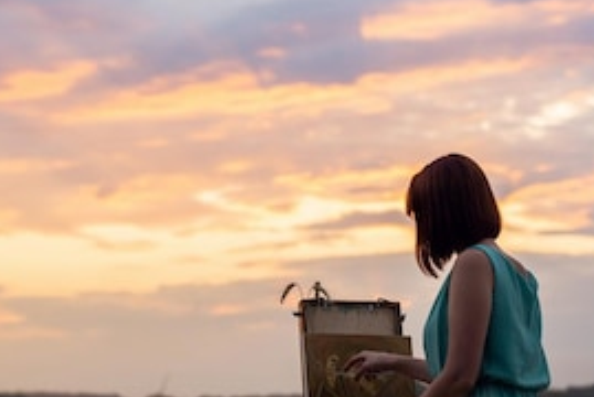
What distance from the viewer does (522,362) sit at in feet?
18.4

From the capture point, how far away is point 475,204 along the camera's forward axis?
18.4 ft

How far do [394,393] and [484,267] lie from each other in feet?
9.34

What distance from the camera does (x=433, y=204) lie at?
18.5 feet

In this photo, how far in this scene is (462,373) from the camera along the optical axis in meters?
5.25

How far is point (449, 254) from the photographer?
18.7 ft

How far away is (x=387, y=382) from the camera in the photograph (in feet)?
26.4

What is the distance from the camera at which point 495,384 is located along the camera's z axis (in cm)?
559

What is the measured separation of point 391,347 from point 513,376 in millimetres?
2552

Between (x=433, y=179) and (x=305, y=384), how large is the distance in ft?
7.97

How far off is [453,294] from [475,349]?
25cm

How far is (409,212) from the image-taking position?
5816mm

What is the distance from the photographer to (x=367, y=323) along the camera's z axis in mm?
8176

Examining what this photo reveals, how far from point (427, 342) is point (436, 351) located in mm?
88

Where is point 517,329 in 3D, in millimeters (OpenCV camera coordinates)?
(967, 577, 5591)

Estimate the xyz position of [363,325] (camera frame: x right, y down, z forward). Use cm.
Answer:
(42, 82, 815)

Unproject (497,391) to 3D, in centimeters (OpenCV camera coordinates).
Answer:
(88, 84, 557)
